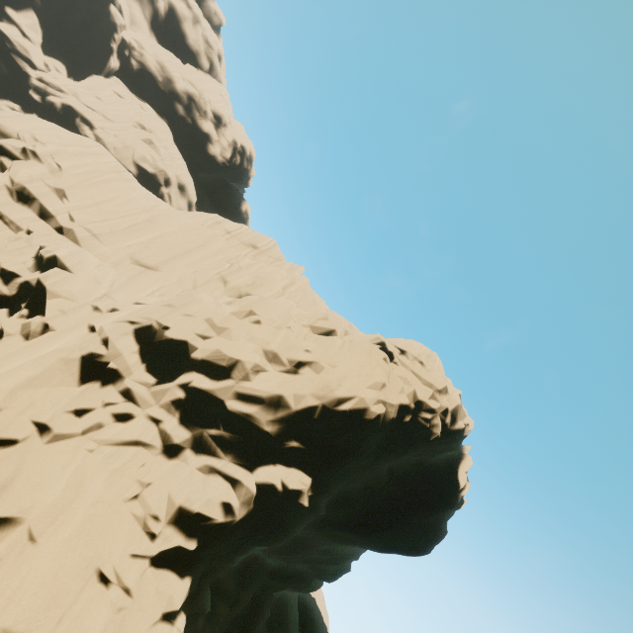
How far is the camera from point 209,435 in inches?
501

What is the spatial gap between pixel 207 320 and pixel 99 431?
233 inches

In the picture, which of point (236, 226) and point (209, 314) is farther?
point (236, 226)

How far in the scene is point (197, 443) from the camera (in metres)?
12.7

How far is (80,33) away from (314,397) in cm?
8718

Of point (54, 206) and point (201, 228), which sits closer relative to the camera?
point (54, 206)

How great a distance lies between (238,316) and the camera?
51.2 feet

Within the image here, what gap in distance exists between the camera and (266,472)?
1228 centimetres

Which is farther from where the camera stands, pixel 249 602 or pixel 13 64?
pixel 13 64

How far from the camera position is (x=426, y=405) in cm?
1642

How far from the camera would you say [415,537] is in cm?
1738

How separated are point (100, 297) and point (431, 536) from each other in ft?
72.3

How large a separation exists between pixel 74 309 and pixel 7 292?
3.85 meters

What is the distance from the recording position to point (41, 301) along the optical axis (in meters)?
14.0

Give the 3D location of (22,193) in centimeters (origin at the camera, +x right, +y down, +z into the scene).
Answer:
(-1737, -727, 1869)

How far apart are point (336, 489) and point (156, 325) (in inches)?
425

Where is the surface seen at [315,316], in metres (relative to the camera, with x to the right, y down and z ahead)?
(-0.08, 0.03, 17.83)

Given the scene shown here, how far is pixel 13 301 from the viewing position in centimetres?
1480

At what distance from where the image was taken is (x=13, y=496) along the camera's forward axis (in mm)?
9047

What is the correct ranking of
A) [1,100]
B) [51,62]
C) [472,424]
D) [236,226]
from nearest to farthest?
[472,424]
[236,226]
[1,100]
[51,62]

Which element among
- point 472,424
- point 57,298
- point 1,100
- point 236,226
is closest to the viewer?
point 57,298

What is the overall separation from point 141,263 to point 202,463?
50.1 ft

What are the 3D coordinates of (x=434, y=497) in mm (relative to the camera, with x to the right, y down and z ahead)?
(6827, 10426, 18281)
